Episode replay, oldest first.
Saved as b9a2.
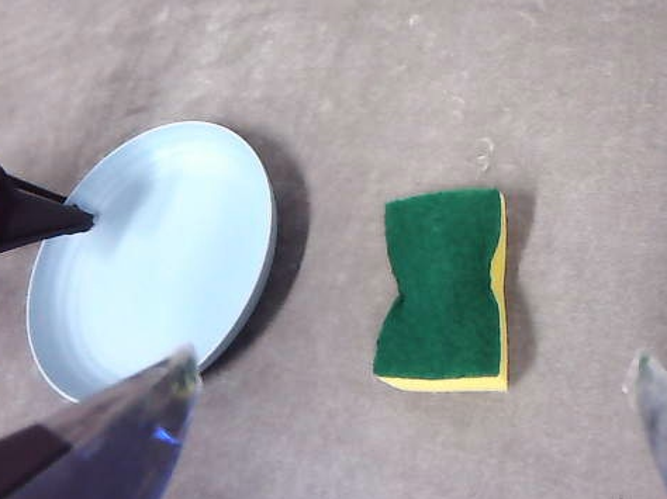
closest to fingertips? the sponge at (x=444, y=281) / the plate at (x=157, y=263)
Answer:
The sponge
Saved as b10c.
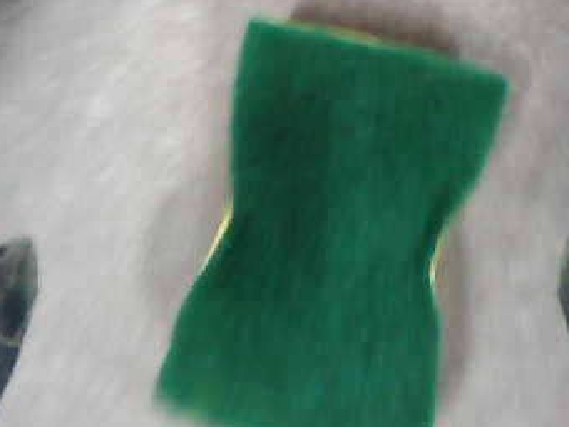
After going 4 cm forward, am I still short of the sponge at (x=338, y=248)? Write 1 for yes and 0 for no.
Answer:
1
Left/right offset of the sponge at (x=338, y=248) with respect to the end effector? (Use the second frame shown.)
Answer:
0.8 cm right
